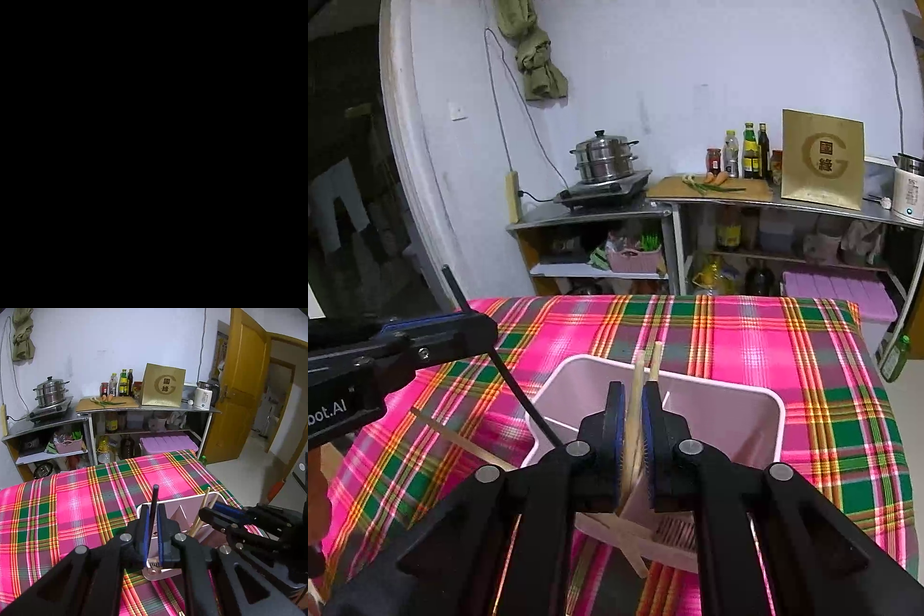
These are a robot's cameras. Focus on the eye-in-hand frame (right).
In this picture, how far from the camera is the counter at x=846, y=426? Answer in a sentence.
The counter at x=846, y=426 has a depth from the camera of 22.1 centimetres.

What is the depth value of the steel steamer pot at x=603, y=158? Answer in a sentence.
From the lens, the steel steamer pot at x=603, y=158 is about 106.4 centimetres away.

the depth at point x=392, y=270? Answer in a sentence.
In camera coordinates, point x=392, y=270 has a depth of 252.3 centimetres.

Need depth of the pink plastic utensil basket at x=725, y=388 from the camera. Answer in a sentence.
The image puts the pink plastic utensil basket at x=725, y=388 at a depth of 15.7 centimetres.

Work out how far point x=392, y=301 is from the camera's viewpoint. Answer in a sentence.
The camera is separated from point x=392, y=301 by 251.8 centimetres.

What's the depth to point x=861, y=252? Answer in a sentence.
The distance from the camera to point x=861, y=252 is 95.6 centimetres.

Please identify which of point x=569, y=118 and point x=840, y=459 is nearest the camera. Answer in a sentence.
From the camera's viewpoint, the closer of point x=569, y=118 and point x=840, y=459 is point x=840, y=459.

